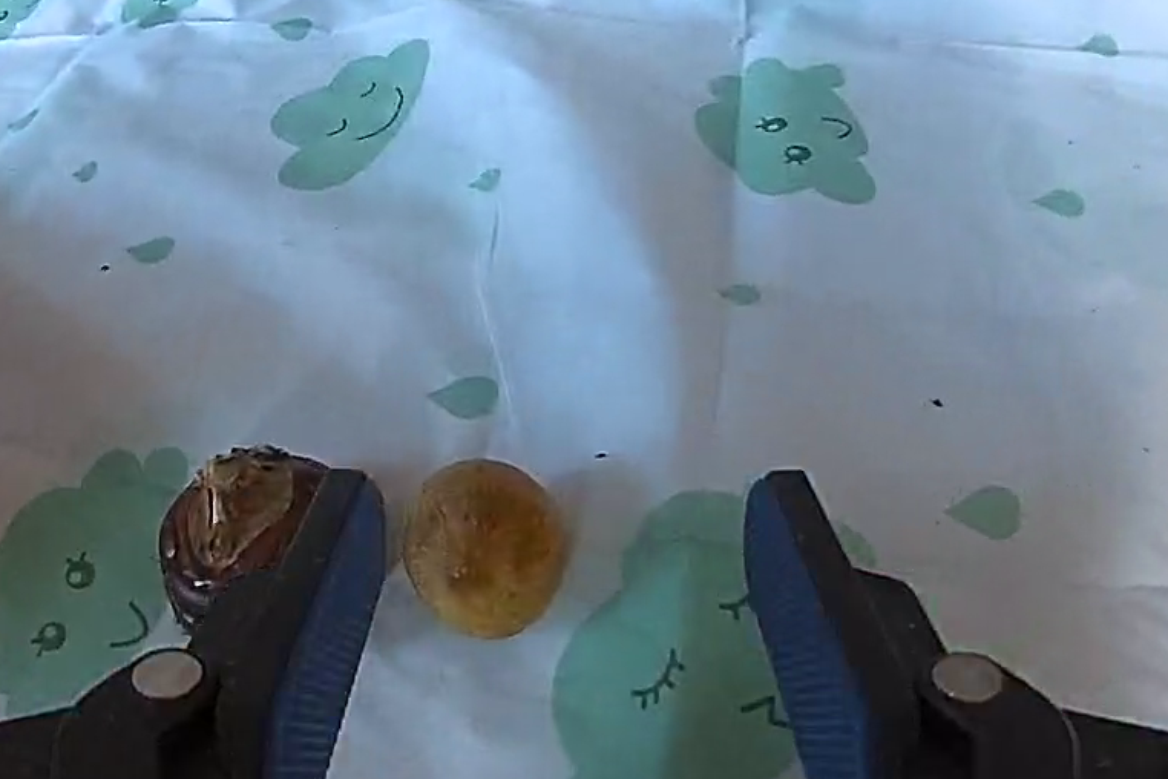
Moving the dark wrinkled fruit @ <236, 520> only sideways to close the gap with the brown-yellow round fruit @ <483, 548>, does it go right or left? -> right
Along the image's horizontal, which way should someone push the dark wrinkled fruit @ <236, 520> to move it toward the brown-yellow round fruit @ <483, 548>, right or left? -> right
